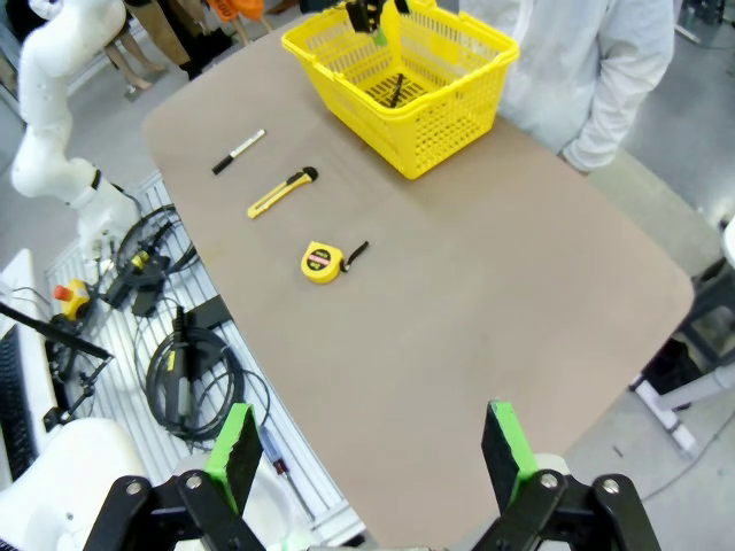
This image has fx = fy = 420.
* **the surface at (272, 130) camera distance (cm):** 81.1
* **the table at (459, 288) camera depth (cm):** 58.5
* **the surface at (231, 185) range from camera (cm):** 76.5
* **distance camera to the surface at (320, 214) (cm):** 69.0
* **the basket at (425, 127) z-depth (cm):** 56.1
* **deeper of the surface at (678, 489) and the surface at (698, 132):** surface at (698, 132)
* **measured depth of the surface at (36, 169) (cm):** 64.4
* **est. distance the table at (459, 288) to the basket at (425, 127) (cm):** 23.5
